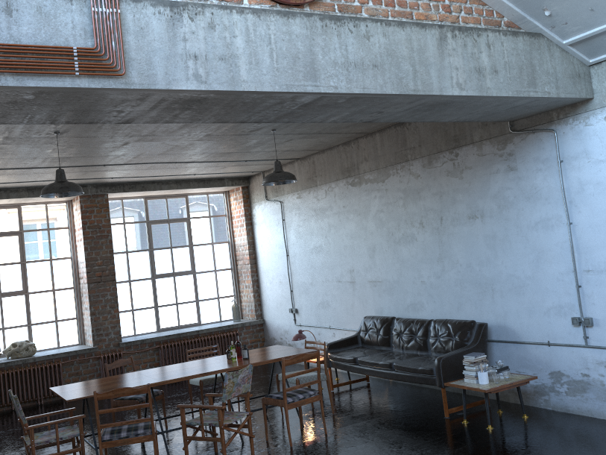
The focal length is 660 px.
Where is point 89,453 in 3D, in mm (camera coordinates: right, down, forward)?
(-2613, 2771, 8077)

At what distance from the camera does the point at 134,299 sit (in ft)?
44.5

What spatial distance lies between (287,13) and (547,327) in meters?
4.91

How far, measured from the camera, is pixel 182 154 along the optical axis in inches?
405

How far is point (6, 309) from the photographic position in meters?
12.3

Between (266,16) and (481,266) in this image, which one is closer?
(266,16)

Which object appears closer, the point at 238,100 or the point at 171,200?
the point at 238,100

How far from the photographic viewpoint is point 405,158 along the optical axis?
9.78m

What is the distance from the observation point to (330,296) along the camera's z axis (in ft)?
38.7

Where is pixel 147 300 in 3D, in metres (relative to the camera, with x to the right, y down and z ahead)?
(-3.24, 1.52, 13.72)

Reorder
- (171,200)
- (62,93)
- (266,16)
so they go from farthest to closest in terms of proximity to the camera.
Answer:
1. (171,200)
2. (266,16)
3. (62,93)

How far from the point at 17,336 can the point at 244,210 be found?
5.15 m

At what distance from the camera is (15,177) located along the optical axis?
34.9 feet

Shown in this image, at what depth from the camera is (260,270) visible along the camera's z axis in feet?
46.2

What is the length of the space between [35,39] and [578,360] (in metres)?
6.47

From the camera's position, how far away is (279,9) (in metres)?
5.33

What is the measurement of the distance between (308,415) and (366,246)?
9.98 ft

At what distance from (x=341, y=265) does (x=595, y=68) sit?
552 cm

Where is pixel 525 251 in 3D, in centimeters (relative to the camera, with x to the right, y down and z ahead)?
(266, 29, 807)

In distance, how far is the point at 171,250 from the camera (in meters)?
14.0

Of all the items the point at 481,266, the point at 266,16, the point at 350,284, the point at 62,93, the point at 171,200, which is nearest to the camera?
the point at 62,93

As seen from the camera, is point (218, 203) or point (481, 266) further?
point (218, 203)

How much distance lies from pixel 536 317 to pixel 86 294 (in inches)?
322
